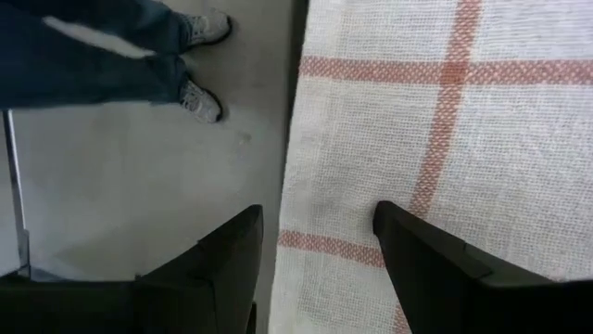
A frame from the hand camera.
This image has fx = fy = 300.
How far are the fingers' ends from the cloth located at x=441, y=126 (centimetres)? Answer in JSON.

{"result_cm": 5.2}

